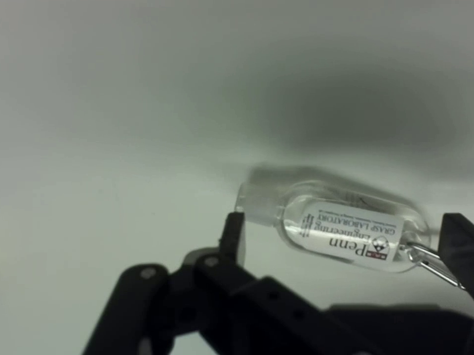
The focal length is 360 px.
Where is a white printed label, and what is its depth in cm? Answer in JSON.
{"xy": [347, 232], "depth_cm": 17.9}
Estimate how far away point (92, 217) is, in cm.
23.5
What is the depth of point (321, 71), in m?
0.17
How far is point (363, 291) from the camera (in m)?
0.22
